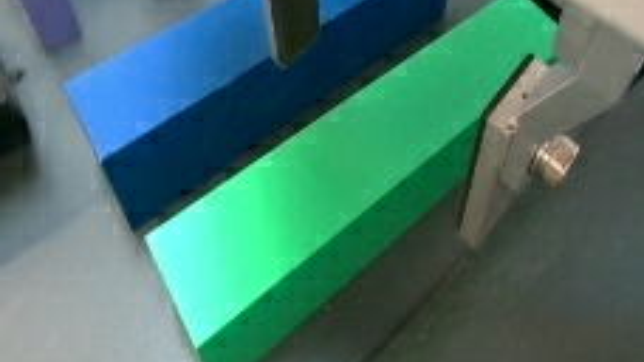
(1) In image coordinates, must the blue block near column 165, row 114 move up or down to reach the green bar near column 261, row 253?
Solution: down
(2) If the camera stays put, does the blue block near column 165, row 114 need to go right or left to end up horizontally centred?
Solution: right
